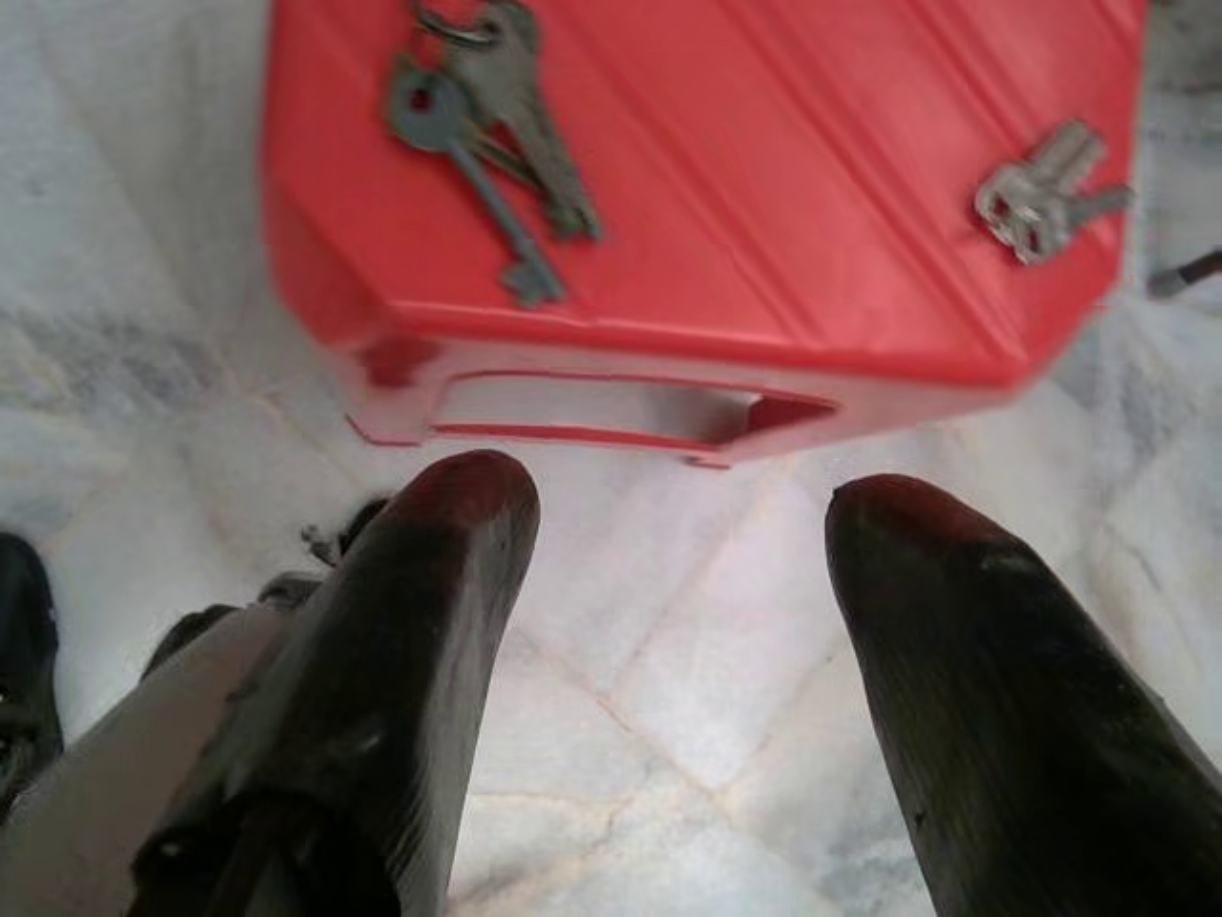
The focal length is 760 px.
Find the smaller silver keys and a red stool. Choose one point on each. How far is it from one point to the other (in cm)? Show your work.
Smaller silver keys: at (1039, 186), depth ≈ 23.4 cm
Red stool: at (762, 174), depth ≈ 21.6 cm
Gap across the image ≈ 9.1 cm
Depth gap = 23.4 - 21.6 = 1.8 cm
Straight-line distance = sqrt(gap across the image^2 + depth gap^2) = sqrt(9.1^2 + 1.8^2) = 9.3 cm
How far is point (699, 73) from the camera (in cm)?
21.1
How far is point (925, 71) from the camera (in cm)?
22.6
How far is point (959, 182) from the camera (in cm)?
22.9
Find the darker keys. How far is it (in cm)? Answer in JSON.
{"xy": [485, 119], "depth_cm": 19.1}
